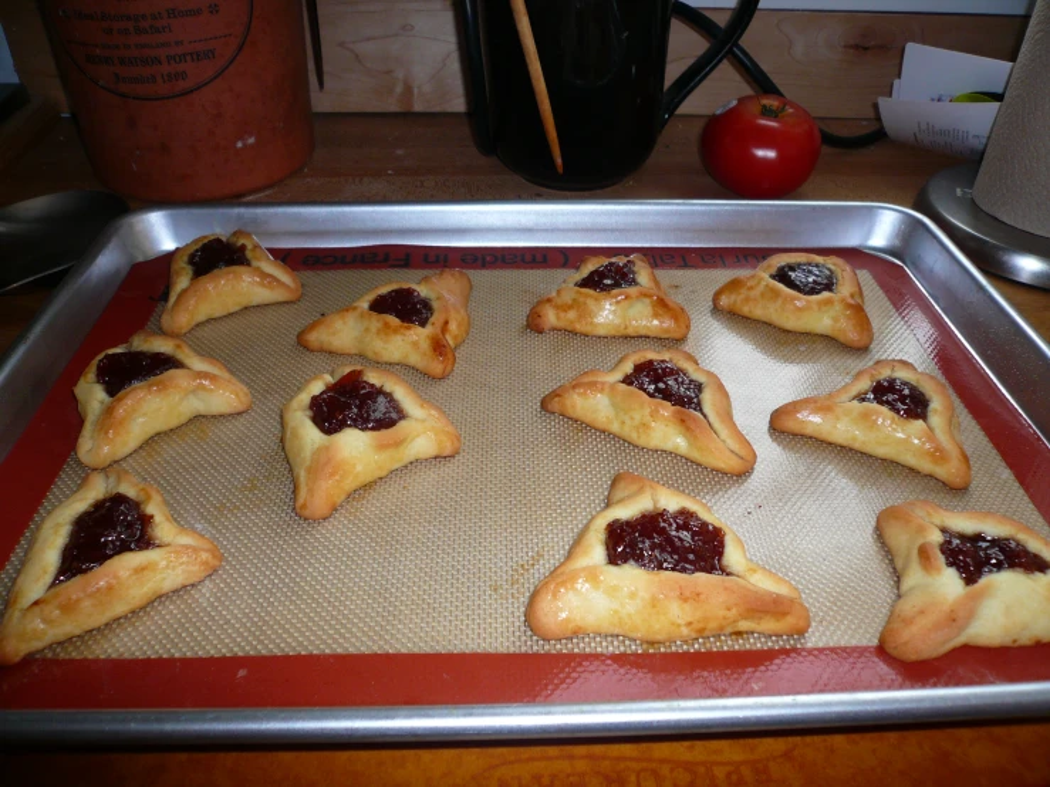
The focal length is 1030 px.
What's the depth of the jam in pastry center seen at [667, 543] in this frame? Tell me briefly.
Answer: 15.5 inches, roughly.
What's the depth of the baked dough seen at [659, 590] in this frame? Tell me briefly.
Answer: 14.7 inches, roughly.
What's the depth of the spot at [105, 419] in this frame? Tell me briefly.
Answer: 17.0 inches, roughly.
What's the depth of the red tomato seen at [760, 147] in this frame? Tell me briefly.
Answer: 23.4 inches, roughly.
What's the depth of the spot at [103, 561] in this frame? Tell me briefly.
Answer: 15.1 inches, roughly.
